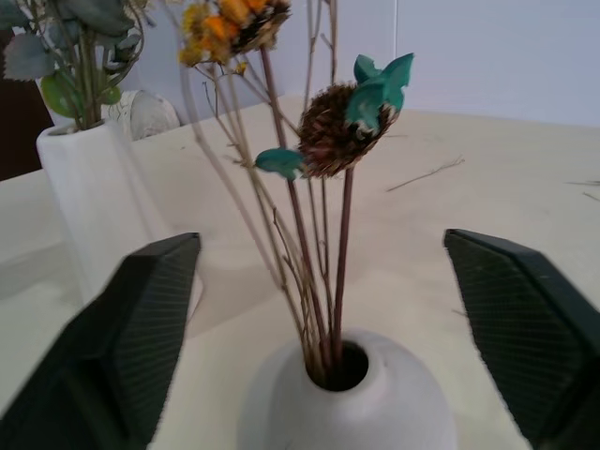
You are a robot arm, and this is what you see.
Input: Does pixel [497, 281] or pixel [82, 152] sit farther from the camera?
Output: pixel [82, 152]
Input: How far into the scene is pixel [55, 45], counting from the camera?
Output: 184 mm
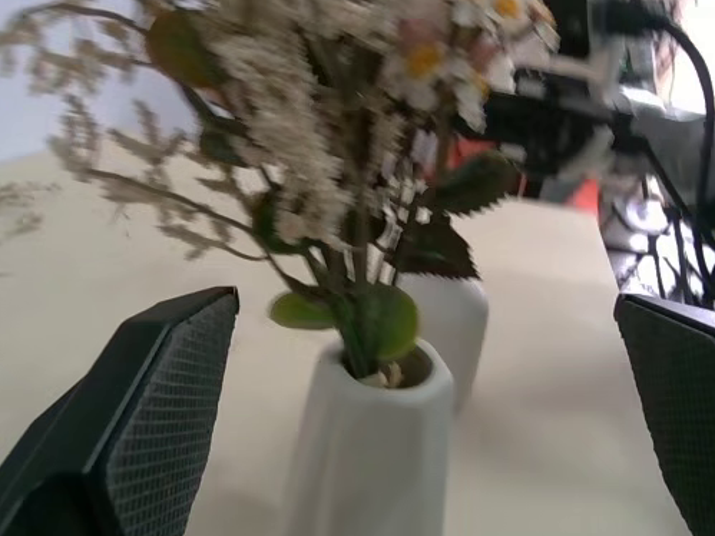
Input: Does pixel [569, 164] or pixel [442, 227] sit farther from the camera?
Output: pixel [569, 164]
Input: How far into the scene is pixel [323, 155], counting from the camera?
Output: 124 mm
